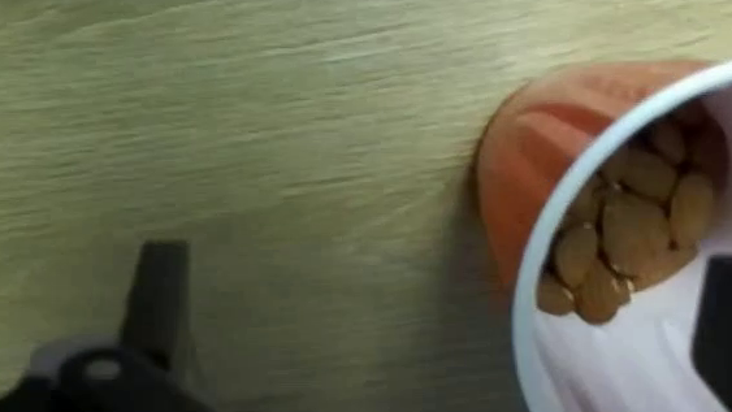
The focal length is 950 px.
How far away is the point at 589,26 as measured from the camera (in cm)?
28.7

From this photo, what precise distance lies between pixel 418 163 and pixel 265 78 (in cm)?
5.3

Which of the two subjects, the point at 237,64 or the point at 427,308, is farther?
the point at 427,308

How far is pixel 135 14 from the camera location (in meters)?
0.27

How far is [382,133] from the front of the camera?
0.29 metres

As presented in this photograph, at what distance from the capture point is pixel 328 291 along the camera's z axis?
29.9cm

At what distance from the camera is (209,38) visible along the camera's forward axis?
0.28 m

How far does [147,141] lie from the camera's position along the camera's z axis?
0.28 metres

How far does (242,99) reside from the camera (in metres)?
0.28

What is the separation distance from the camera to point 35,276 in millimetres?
288

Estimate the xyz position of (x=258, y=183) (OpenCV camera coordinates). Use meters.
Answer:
(-0.033, -0.007, 0.288)

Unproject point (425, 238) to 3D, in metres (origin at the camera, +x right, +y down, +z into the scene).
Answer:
(0.018, 0.010, 0.298)

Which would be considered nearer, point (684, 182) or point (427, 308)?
point (684, 182)

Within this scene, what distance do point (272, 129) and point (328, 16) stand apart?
0.122 feet

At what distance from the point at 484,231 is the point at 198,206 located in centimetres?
8.8

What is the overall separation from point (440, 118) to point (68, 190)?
11.4cm

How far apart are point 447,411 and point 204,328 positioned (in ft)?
0.27

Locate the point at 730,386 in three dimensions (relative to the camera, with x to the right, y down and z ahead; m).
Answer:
(0.056, 0.028, 0.159)

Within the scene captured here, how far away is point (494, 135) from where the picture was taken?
0.27 m

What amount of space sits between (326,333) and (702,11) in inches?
5.77
